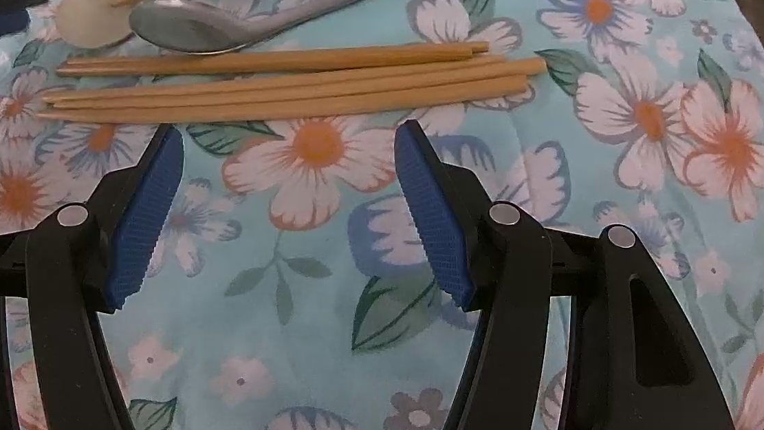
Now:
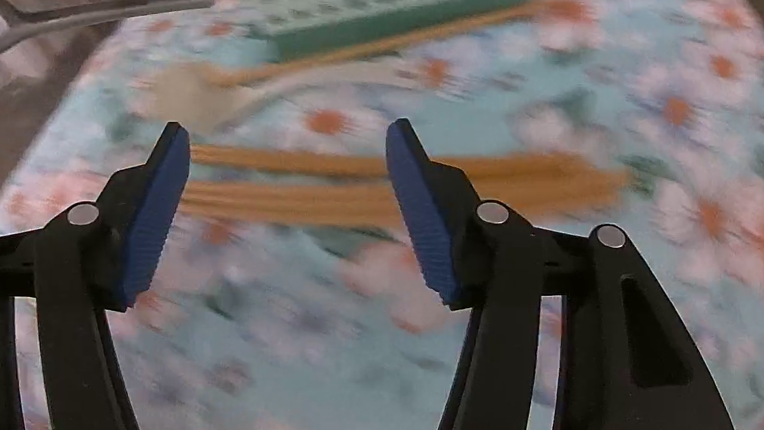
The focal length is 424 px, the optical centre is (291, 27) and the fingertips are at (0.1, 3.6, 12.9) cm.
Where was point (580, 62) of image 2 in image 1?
out of view
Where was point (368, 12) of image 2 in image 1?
out of view
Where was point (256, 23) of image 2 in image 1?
out of view
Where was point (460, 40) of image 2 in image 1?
out of view
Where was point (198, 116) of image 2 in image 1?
[95, 33]
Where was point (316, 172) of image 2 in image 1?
[200, 70]
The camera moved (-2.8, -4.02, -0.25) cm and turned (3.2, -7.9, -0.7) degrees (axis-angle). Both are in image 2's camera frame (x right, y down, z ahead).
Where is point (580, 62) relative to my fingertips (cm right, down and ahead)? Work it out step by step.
Same point in image 1: out of view, so can't triangulate
Depth ≈ 19.1 cm
Right of the camera ≈ 15.7 cm
Down from the camera ≈ 1.9 cm
Offset = (right, down, depth) - fingertips = (15.7, 1.9, 19.1) - (0.1, 3.6, 12.9) = (15.6, -1.7, 6.2) cm
Between the fingers? no
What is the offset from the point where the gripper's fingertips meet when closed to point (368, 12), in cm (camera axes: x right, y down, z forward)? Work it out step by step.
Same point in image 1: out of view, so can't triangulate
Depth ≈ 26.1 cm
Right of the camera = (x - centre x) * depth / focal length = (368 - 291) * 26.1 / 424 = 4.7 cm
Down from the camera = (y - centre y) * depth / focal length = (12 - 27) * 26.1 / 424 = -0.9 cm
Offset = (right, down, depth) - fingertips = (4.7, -0.9, 26.1) - (0.1, 3.6, 12.9) = (4.6, -4.5, 13.2) cm
Between the fingers? no
